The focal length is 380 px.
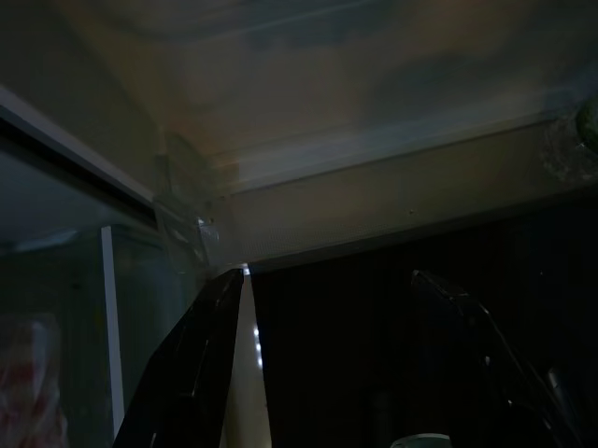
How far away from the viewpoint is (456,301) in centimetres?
8.8

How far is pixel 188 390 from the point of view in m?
0.07

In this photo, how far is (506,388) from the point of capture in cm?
6.7

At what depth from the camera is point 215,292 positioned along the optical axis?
0.303 ft

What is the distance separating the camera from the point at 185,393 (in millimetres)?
67

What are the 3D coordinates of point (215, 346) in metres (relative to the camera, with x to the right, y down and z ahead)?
(-0.018, 0.027, 0.081)

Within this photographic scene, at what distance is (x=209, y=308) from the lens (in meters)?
0.09

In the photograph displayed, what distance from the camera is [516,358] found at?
7.2cm

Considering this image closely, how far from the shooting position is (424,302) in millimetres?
104

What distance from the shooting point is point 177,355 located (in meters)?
0.07
